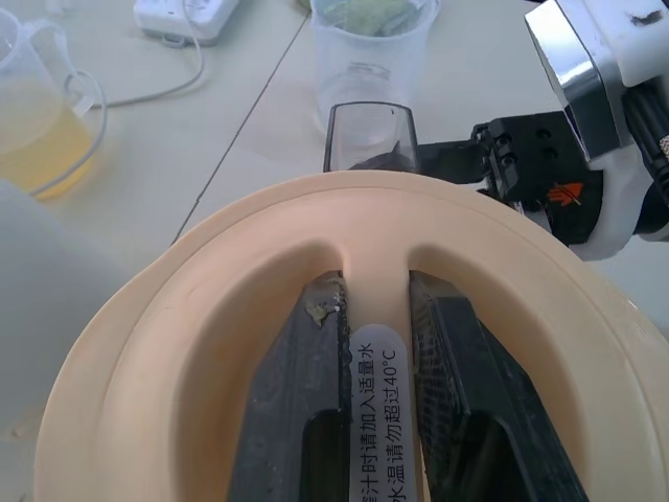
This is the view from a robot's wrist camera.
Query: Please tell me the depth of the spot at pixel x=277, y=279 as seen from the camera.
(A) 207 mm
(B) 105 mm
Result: B
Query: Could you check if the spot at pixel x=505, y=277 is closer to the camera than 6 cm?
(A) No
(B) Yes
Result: A
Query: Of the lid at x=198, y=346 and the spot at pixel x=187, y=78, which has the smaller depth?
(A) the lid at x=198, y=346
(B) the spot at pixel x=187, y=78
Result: A
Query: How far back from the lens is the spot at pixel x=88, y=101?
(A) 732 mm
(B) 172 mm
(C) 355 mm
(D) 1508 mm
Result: C
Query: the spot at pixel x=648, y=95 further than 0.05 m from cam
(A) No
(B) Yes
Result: B
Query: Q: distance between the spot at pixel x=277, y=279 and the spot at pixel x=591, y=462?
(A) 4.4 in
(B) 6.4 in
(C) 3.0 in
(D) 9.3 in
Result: C
